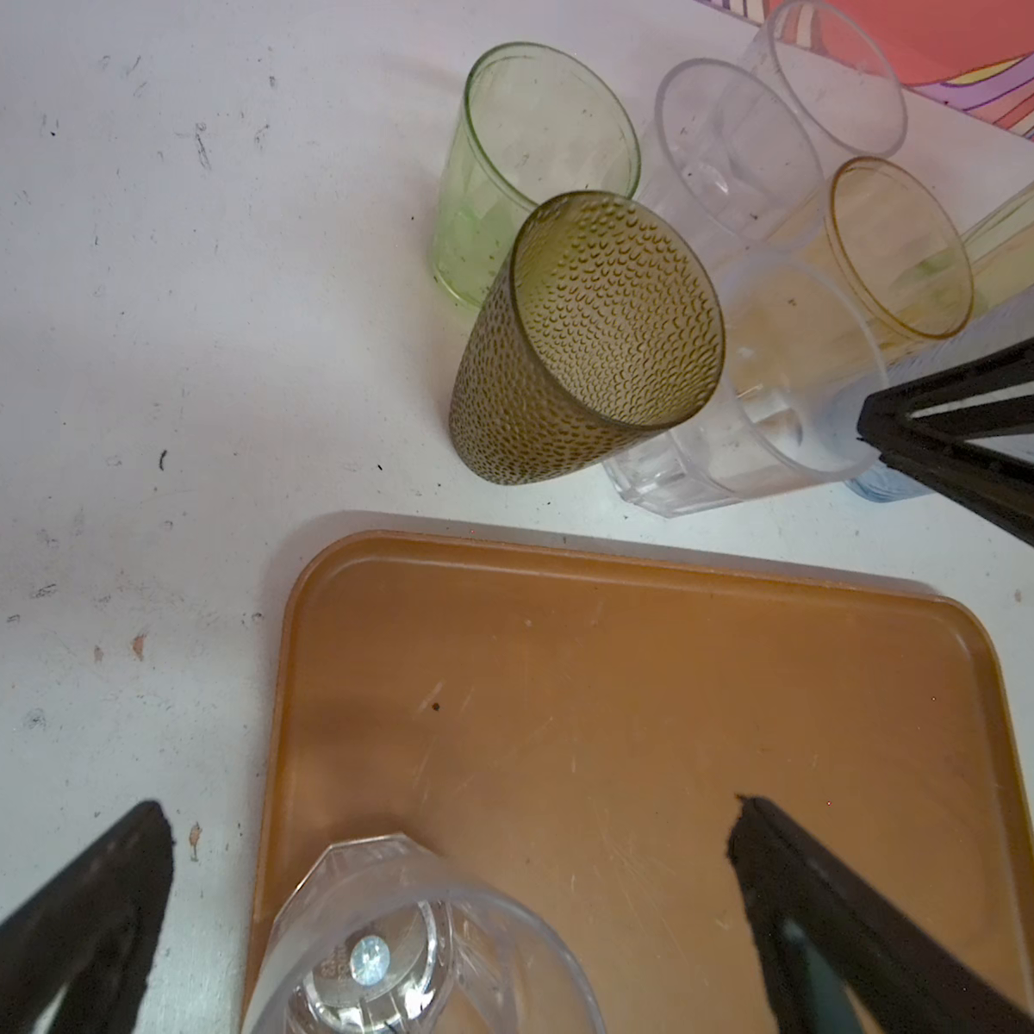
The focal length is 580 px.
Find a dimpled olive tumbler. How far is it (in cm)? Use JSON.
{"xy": [627, 332], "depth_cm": 22.4}
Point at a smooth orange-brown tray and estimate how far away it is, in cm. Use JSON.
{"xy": [529, 705], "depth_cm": 23.7}
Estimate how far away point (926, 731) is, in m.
0.303
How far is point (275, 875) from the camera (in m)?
0.194
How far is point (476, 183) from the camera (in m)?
0.210
